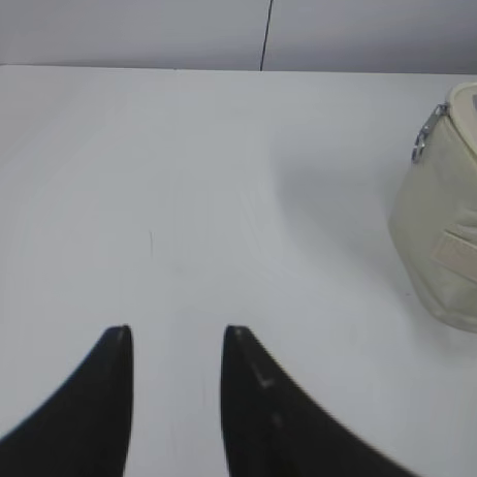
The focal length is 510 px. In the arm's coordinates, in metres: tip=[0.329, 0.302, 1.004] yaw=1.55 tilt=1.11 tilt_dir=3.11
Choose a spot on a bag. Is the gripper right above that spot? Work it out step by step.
Bag: pixel (454, 252)
Spot straight below the gripper: below the picture
Error right in the picture ≈ 0.206 m
Error up in the picture ≈ 0.179 m
Picture right, in the arm's axes = (cos(yaw), sin(yaw)) = (cos(1.55), sin(1.55)) = (0.021, 1.000)
Picture up, in the arm's axes = (-sin(yaw), cos(yaw)) = (-1.000, 0.021)
Move = error right × picture right + error up × picture up = 0.206 × (0.021, 1.000) + 0.179 × (-1.000, 0.021) = (-0.175, 0.210) m
New position = tip + move = (0.329, 0.302) + (-0.175, 0.210) = (0.154, 0.512) m
Length of the move = √((-0.175)² + 0.210²) = 0.273 m
Lined up (within 0.02 m)? 0.273 ≥ 0.02, so no
